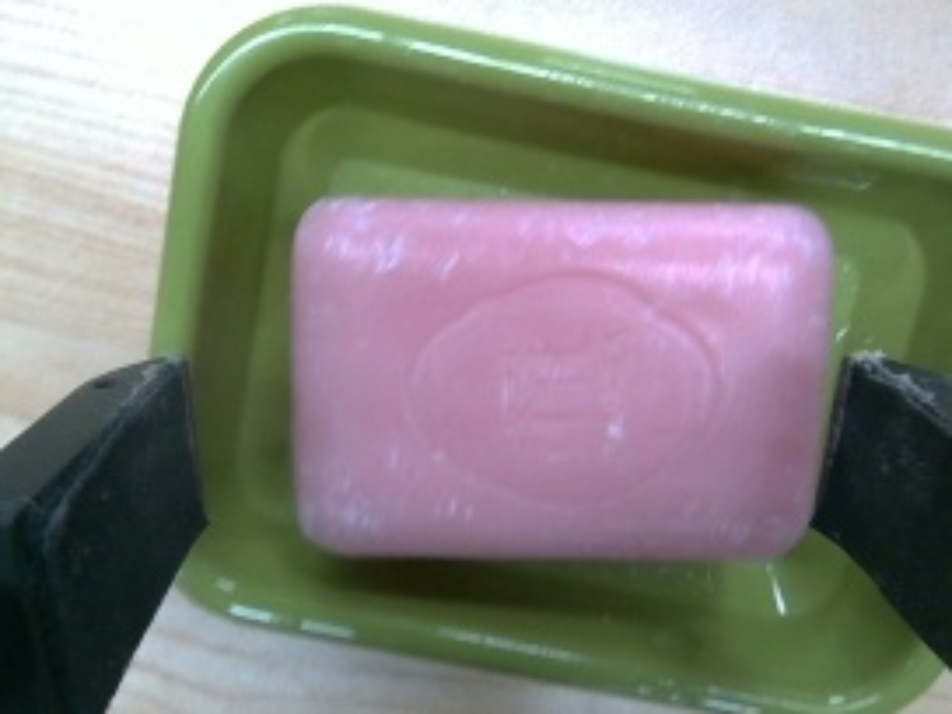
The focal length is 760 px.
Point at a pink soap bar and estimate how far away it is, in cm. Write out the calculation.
Pixel: (565, 351)
Edges: (294, 376), (822, 383)
Apparent size = √((822 - 294)² + (383 - 376)²) = 528 px
True size ≈ 6.5 cm
Depth = focal length · true size / apparent size = 760 · 6.5 / 528 = 9.4 cm
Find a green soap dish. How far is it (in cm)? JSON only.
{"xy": [362, 103], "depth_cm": 11.7}
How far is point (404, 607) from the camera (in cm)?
11.9
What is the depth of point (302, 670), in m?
0.16
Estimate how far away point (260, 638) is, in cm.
15.6
